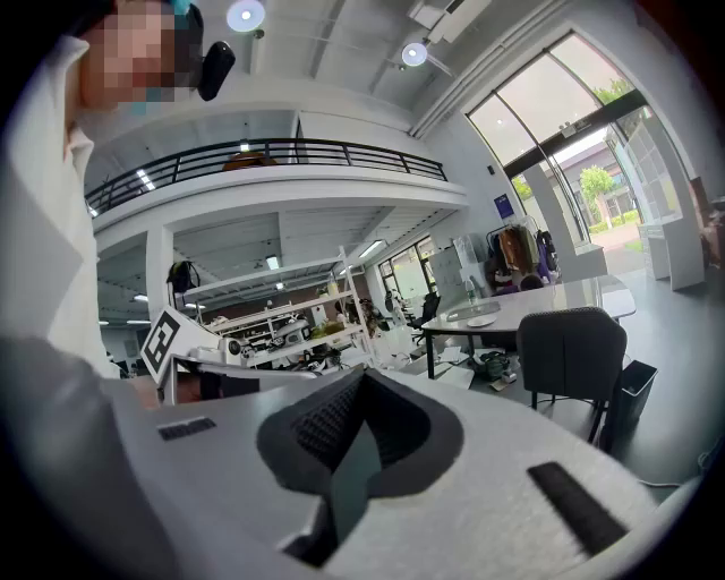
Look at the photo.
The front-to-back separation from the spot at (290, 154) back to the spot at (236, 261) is 3.3 ft.
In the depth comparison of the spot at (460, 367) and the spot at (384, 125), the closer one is the spot at (460, 367).
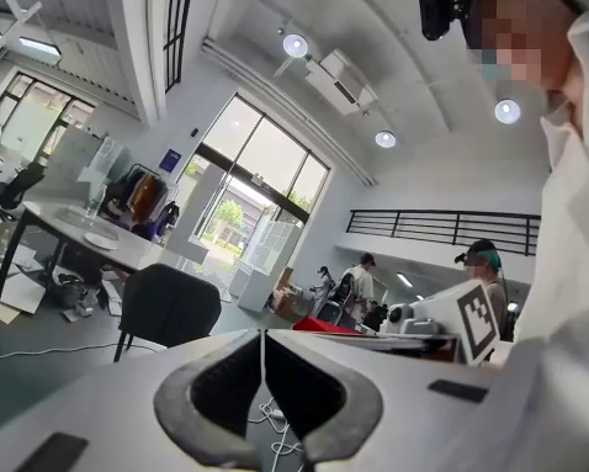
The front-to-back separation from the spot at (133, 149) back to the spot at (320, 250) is 9.0 ft.
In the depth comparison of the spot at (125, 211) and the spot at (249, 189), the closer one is the spot at (125, 211).
